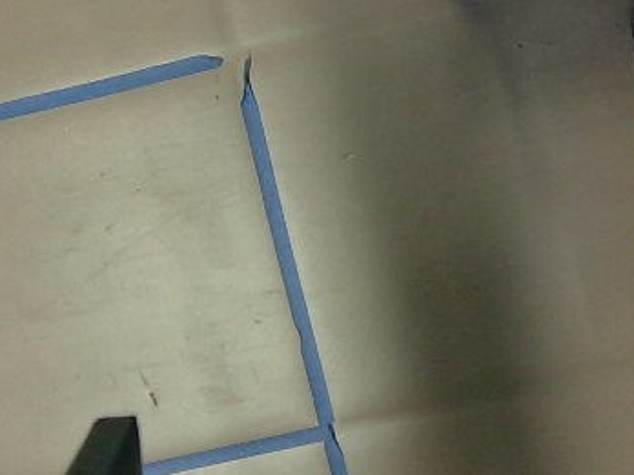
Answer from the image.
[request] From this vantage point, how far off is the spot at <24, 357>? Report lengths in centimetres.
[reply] 53.4
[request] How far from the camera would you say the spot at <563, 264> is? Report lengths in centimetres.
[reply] 50.6
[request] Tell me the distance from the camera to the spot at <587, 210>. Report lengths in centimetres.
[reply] 49.9
